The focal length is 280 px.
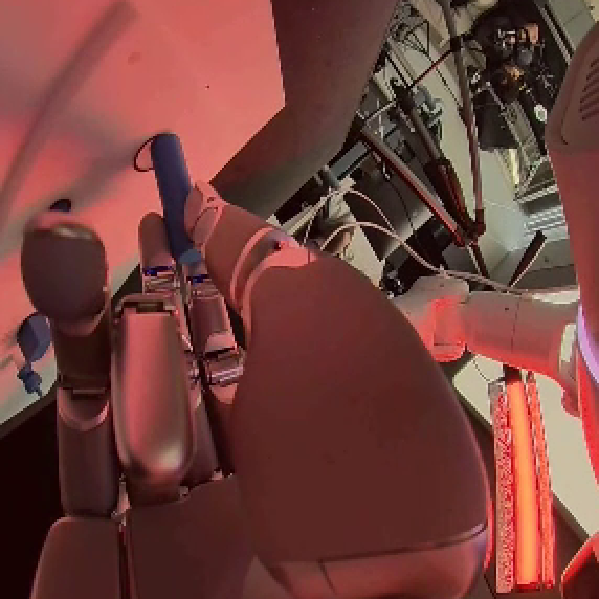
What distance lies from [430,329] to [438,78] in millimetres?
2860

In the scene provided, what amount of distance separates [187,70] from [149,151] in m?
0.039

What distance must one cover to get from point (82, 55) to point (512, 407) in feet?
2.563

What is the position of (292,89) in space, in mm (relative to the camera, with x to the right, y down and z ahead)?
(-3, -135, 203)

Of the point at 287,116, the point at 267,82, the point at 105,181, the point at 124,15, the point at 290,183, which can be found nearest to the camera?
the point at 124,15

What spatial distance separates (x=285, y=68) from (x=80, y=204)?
5.76 inches

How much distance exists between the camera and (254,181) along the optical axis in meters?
0.333

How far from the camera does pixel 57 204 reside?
0.287 ft

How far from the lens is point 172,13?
0.073 meters

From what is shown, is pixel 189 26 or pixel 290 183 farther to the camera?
pixel 290 183

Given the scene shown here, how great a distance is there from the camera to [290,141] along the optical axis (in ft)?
1.018

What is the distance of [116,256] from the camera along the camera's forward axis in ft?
0.590

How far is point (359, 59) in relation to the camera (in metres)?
0.248

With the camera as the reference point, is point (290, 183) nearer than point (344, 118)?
No

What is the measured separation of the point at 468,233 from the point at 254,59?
0.675 metres

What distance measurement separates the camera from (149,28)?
7.1cm

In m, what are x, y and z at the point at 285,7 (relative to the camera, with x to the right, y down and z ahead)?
(-0.004, -0.121, 0.116)

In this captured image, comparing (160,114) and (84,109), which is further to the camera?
(160,114)

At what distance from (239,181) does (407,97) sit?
0.531 metres

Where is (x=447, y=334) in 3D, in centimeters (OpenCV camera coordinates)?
(24.7, 4.5, 43.6)

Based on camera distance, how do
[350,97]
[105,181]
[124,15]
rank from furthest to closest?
1. [350,97]
2. [105,181]
3. [124,15]

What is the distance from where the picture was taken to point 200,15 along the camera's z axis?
0.084 metres

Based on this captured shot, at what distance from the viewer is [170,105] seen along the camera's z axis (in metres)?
0.110
